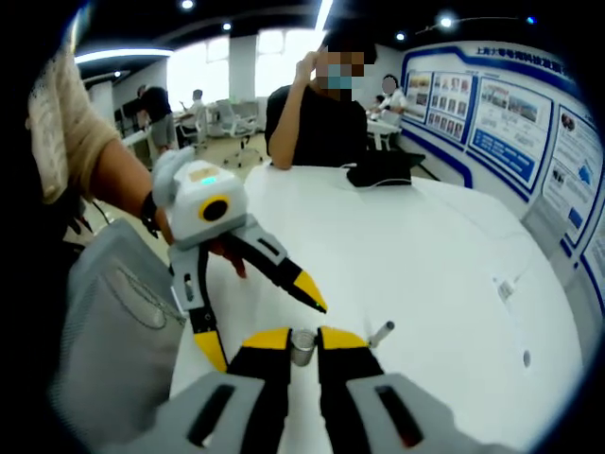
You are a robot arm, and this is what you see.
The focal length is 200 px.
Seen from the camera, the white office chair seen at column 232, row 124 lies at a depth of 215 cm.
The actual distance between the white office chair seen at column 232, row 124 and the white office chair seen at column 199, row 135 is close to 163 cm.
